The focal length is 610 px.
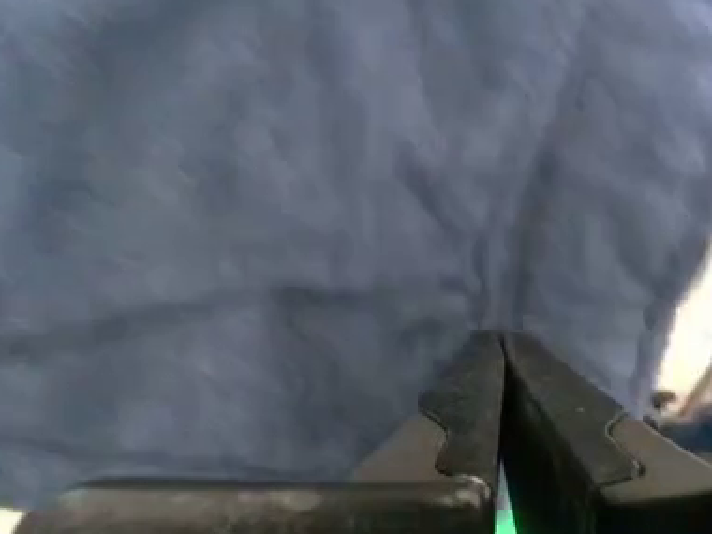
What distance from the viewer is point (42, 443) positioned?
0.132m

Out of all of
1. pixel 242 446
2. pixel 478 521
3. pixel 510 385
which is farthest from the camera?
pixel 242 446

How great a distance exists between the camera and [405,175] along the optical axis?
154mm

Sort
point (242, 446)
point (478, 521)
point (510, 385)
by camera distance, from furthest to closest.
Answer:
point (242, 446) > point (510, 385) > point (478, 521)

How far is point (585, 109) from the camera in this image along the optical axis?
0.152m

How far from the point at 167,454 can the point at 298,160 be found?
0.243 ft

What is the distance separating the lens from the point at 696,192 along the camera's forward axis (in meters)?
0.141

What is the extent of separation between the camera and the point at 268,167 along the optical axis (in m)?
0.154

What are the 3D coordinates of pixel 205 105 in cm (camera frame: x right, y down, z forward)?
(-3.7, -4.1, 15.7)

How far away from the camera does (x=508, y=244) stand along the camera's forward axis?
5.74 inches

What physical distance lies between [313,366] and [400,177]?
2.03 inches

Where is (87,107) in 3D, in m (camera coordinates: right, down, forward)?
(-0.065, -0.039, 0.155)

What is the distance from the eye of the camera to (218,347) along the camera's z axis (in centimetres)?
14.2

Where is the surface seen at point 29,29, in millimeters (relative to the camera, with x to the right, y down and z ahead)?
(-80, -59, 157)

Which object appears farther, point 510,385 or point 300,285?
point 300,285

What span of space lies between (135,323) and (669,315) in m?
0.122

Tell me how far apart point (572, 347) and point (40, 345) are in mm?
117

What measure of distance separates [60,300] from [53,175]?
1.19 inches

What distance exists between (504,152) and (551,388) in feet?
0.292

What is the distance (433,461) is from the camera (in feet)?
0.200

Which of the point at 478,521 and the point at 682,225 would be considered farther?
the point at 682,225

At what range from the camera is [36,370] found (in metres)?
0.137
